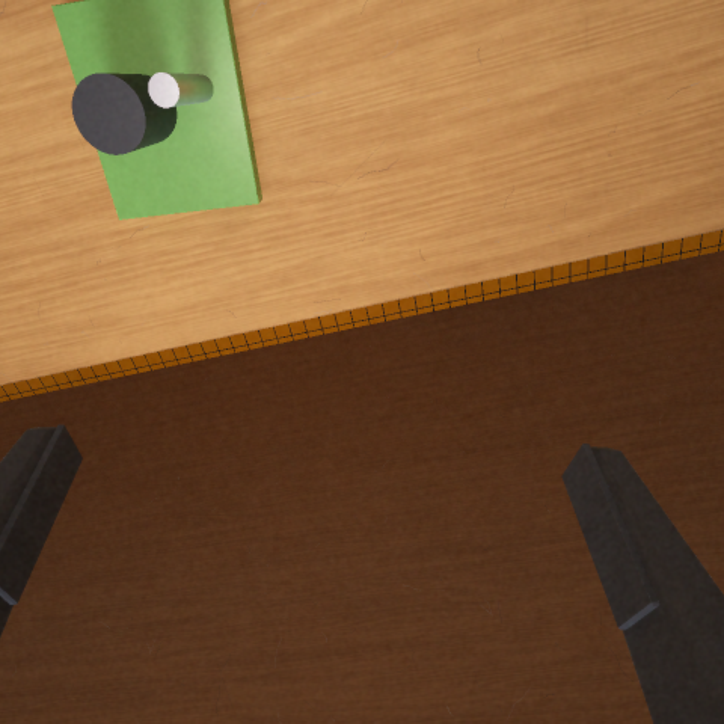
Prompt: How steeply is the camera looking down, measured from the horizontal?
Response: 60°

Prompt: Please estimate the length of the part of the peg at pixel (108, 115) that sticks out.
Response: 54mm

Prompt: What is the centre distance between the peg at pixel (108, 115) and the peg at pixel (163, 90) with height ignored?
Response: 36mm

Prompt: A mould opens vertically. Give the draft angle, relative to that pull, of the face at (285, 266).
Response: 90°

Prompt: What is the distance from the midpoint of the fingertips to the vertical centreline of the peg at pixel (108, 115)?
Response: 125mm

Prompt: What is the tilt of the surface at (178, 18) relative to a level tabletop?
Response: 0°

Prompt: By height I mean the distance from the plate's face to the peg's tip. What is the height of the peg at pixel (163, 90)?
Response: 69mm

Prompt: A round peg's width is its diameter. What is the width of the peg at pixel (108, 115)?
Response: 36mm

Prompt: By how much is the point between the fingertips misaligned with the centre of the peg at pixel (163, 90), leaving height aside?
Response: 103mm

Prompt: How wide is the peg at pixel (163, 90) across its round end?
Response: 14mm

